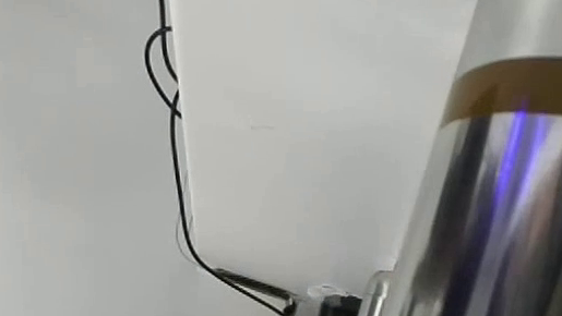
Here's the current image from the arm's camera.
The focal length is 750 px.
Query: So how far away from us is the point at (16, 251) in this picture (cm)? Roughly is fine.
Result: 162 centimeters.
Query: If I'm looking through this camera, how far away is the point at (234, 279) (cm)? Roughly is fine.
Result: 152 centimeters.
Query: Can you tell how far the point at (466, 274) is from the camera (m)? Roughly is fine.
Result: 0.13 meters.
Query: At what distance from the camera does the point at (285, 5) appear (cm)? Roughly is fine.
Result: 24 centimeters.
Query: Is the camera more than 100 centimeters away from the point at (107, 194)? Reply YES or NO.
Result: YES.
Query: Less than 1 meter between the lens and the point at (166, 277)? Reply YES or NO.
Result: NO.
